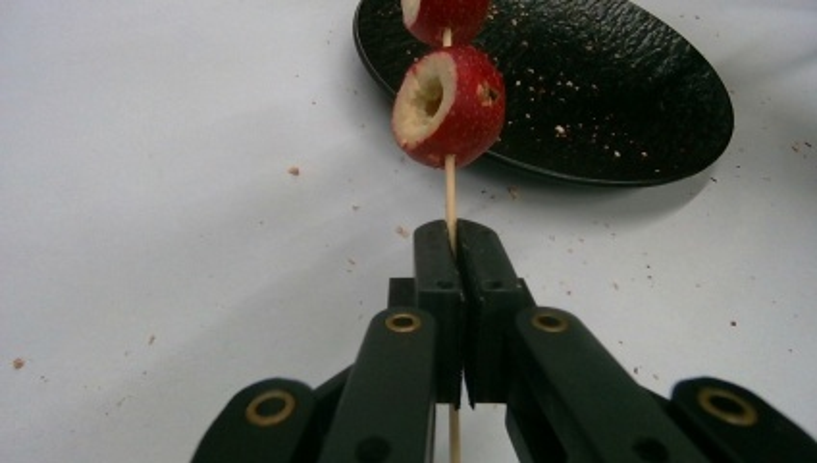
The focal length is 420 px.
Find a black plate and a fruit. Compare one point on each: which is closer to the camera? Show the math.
Black plate: at (619, 120), depth ~ 22.0 cm
Fruit: at (449, 103), depth ~ 8.5 cm
Comparison: 8.5 < 22.0
Closer: fruit
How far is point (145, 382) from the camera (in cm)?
12.3
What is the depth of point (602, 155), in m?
0.193
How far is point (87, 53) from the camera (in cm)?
20.8
